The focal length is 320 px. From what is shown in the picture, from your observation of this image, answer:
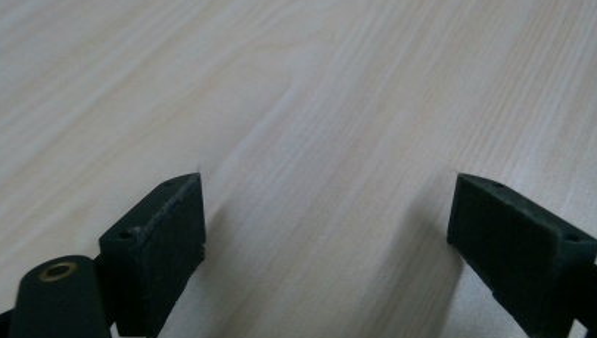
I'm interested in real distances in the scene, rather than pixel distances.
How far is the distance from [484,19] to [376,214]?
106 millimetres

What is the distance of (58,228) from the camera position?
108 millimetres

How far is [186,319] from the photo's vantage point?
9.6cm

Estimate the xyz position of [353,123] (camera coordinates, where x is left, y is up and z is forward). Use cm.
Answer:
(-2.1, 1.7, 12.2)

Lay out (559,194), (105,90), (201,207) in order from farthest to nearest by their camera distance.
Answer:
1. (105,90)
2. (559,194)
3. (201,207)

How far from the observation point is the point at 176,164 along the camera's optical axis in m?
0.116

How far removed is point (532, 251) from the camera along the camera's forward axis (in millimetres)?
64

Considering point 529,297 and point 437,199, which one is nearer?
point 529,297

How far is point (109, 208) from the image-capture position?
110mm

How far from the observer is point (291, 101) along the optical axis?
0.415ft

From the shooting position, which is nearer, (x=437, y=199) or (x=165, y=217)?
(x=165, y=217)

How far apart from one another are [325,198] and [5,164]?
0.119m

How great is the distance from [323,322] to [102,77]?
129mm

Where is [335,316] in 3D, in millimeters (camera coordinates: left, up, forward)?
(-11, -44, 95)

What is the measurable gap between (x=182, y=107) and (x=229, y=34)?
41 mm

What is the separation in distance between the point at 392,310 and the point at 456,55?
4.15 inches

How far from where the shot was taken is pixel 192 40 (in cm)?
14.1

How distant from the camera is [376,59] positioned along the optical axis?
134 mm

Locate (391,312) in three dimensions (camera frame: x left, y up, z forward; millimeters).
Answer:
(-28, -43, 95)

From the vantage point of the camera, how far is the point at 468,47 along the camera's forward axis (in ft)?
0.445

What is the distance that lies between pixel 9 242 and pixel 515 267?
5.84 inches

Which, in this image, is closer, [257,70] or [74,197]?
[74,197]

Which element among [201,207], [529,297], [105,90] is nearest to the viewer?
[529,297]
